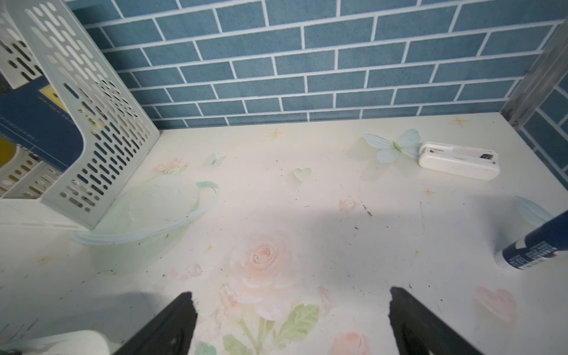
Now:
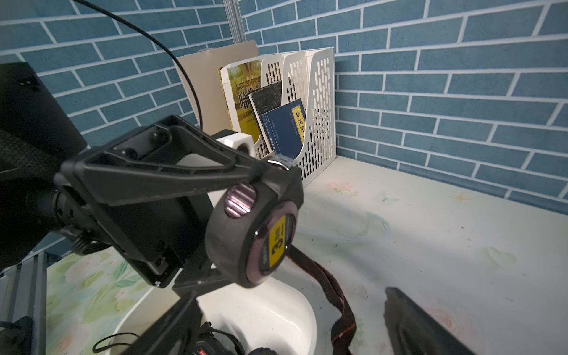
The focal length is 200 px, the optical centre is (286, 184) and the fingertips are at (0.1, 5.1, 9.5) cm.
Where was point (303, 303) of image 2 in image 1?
[94, 342]
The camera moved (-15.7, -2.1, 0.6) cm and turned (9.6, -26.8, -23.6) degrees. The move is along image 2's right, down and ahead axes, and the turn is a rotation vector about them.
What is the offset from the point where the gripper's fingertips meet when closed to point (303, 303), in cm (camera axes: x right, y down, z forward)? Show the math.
Same point in image 1: (94, 342)
Lens distortion: small
Corrected for the turn = (94, 342) rotated by (-9.6, 26.8, 23.6) degrees = (175, 283)
Shift in x = 175 - 303 = -128 px
Pixels from centre = 175 - 286 = -111 px
Depth = (focal length * move right - pixels from centre * move ahead) / shift = (200 * (-15.7) - (-111) * 0.6) / (-128) = (-3140 - (-66.6)) / (-128) = -3073.4 / (-128) = 24.0 cm
Right of the camera: about 2.0 cm
Down from the camera: about 13.4 cm
Offset = (right, down, depth) - fingertips = (2.0, 13.4, 24.0) - (0.1, 5.1, 9.5) = (1.9, 8.3, 14.5) cm
Is that point where the fingertips would close? no
